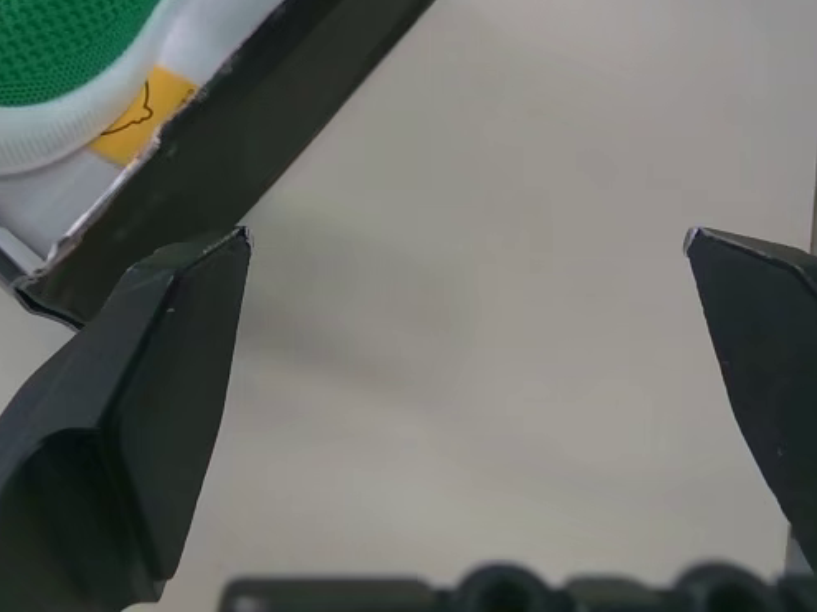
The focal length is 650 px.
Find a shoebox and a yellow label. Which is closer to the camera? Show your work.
Shoebox: pixel (276, 38), depth ≈ 15.8 cm
Yellow label: pixel (165, 91), depth ≈ 21.4 cm
Compare the depths: 15.8 < 21.4
Closer: shoebox
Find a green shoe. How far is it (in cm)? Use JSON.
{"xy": [30, 55], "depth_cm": 19.3}
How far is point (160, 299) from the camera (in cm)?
7.2
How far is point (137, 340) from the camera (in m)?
0.067
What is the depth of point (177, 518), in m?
0.073
